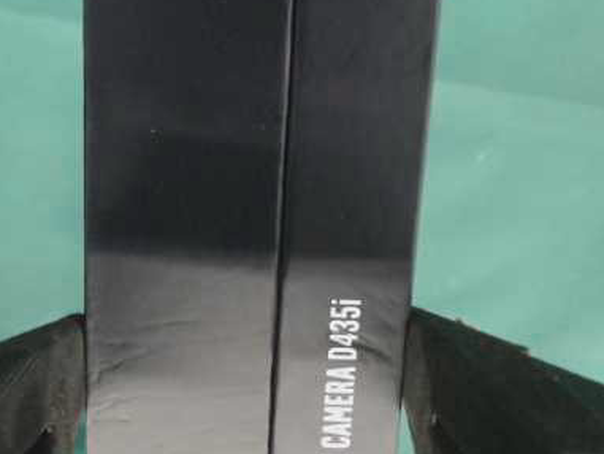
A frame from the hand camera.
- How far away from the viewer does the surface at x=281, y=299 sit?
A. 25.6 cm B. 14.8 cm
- B
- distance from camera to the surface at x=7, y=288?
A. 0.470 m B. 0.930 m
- A
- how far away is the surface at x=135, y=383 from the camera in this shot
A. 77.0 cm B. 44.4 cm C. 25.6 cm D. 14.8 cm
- D
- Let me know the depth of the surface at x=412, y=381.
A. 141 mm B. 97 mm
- A
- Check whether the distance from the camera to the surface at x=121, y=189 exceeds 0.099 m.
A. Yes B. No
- A
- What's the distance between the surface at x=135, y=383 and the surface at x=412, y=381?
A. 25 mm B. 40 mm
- B
